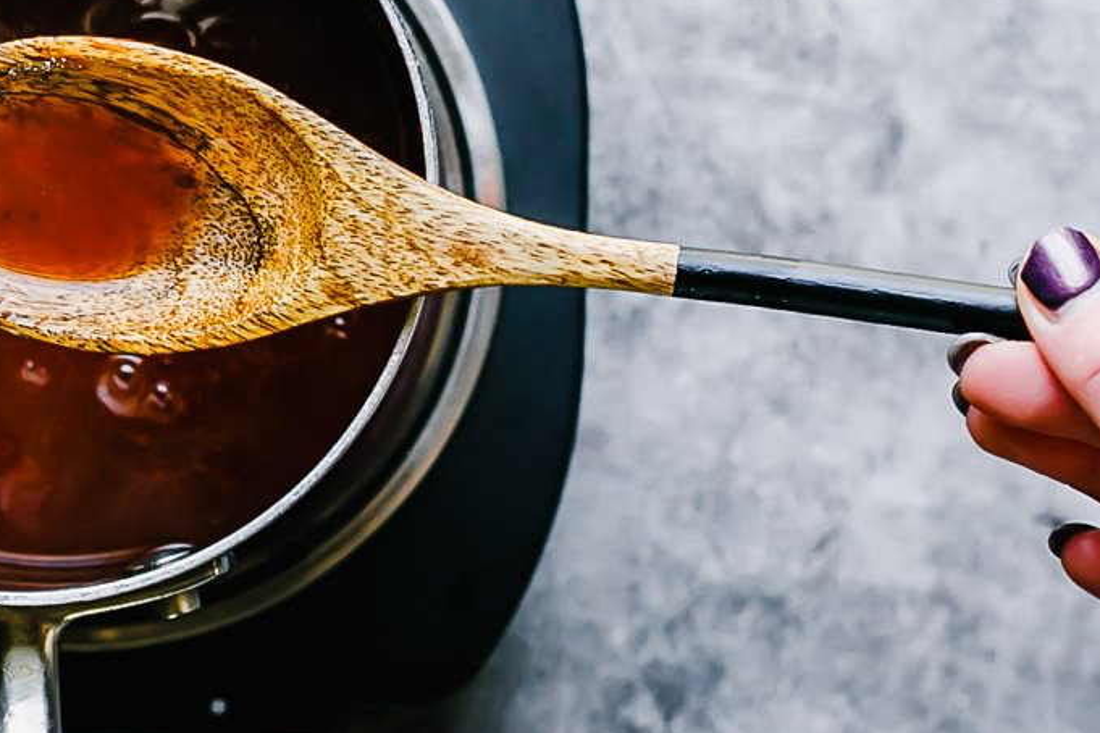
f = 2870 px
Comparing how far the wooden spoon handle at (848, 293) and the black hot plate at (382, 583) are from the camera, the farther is the black hot plate.
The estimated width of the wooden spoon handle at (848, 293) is 0.010 m.
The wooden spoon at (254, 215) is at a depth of 0.587 m.
